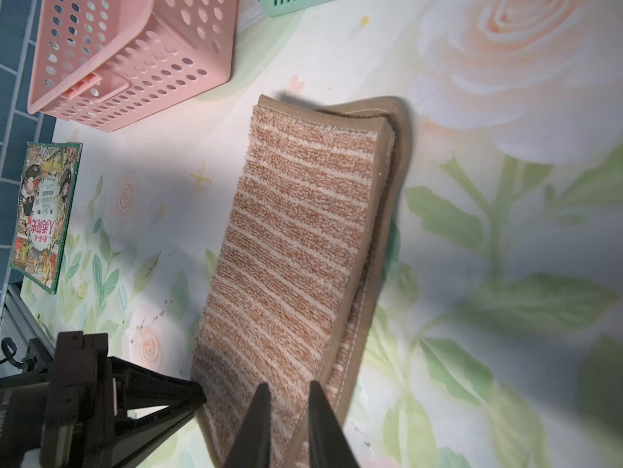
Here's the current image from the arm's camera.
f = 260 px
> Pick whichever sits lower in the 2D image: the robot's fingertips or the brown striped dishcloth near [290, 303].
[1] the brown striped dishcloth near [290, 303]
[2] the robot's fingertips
[2]
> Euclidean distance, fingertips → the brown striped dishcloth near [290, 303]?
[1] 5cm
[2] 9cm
[2]
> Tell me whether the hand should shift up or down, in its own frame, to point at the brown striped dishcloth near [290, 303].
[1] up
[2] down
[2]
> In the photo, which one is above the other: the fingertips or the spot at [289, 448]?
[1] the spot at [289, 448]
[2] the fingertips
[2]
